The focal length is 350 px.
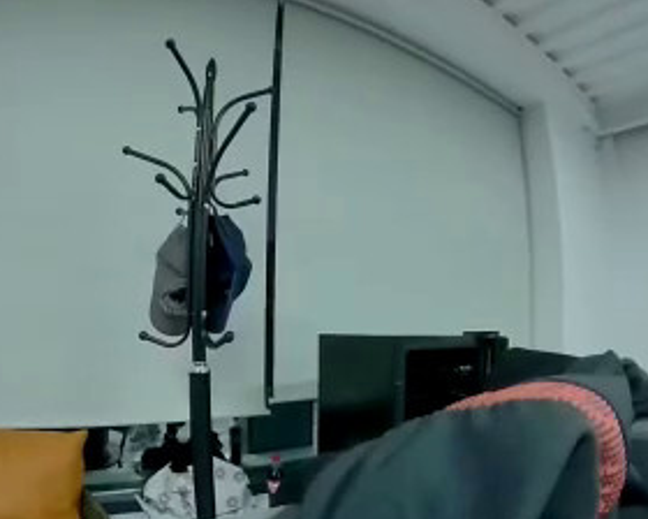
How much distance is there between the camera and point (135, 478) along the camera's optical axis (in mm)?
1086

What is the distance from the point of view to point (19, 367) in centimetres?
79.6

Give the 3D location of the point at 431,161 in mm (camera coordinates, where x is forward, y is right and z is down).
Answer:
(1774, 543, -513)

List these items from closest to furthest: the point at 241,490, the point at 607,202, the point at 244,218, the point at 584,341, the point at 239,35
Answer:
the point at 241,490, the point at 244,218, the point at 239,35, the point at 584,341, the point at 607,202

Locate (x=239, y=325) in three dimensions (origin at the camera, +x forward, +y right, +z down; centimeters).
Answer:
(115.4, -28.9, 21.9)

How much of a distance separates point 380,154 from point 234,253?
106.2 cm

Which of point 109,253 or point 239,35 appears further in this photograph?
point 239,35

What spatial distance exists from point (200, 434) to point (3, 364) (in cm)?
68.4

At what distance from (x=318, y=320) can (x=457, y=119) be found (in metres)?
1.457

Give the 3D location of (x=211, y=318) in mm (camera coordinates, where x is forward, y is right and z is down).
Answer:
(753, -252, 127)

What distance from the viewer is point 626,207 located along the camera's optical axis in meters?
2.430

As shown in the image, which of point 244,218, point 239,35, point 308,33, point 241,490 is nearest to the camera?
point 241,490

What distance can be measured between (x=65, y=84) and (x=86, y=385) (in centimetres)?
100.4

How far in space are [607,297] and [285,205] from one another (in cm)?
261.6

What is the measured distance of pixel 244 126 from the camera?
1.300m

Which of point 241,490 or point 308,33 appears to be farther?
point 308,33

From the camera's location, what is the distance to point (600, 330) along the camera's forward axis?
7.228 feet

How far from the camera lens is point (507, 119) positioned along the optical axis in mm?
2252

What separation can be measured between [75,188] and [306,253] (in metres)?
0.822

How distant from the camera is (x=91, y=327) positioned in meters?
0.925

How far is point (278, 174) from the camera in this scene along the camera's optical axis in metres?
1.334

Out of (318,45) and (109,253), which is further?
(318,45)

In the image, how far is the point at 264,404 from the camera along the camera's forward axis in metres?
1.145
